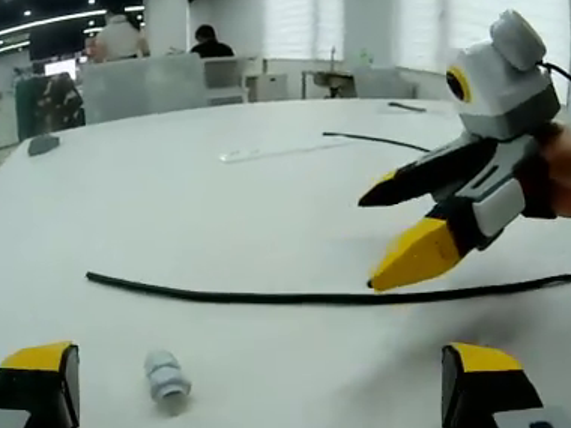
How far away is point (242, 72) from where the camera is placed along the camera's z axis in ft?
9.019

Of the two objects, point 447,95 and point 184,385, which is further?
point 447,95

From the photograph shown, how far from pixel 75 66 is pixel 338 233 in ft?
11.482

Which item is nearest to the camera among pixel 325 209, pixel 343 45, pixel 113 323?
pixel 113 323

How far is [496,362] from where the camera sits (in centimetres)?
8.0

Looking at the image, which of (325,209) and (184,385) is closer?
(184,385)

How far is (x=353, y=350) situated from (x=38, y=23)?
7301mm

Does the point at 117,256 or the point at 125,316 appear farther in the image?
the point at 117,256

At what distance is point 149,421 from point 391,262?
0.153 metres

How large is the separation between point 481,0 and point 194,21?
6127 mm

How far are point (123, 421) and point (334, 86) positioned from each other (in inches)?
129.65

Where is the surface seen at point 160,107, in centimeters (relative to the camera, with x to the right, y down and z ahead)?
(-42.9, -36.9, 99.1)

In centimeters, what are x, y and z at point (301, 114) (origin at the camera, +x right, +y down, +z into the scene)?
(5.0, -29.4, 91.3)

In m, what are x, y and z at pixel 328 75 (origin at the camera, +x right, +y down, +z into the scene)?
(0.462, -1.420, 3.045)

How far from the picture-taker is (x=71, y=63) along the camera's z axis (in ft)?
8.391

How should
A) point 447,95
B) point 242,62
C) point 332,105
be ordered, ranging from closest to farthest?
1. point 332,105
2. point 447,95
3. point 242,62

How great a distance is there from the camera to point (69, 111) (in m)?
1.849

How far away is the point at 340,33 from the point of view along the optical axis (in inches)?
128.14

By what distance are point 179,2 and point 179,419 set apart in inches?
270.67

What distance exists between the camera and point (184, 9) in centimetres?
517.1

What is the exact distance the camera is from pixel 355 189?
1.352 feet

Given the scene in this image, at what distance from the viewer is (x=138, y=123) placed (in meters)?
0.798

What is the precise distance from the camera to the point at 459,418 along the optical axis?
67 mm
